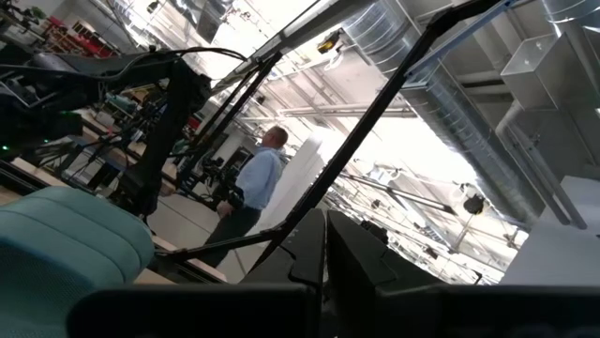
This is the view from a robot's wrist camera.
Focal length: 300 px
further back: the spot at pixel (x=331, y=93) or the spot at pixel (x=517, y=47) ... spot at pixel (x=331, y=93)
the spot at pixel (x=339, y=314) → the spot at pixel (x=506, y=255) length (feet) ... 15.4
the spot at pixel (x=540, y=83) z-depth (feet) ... 5.7
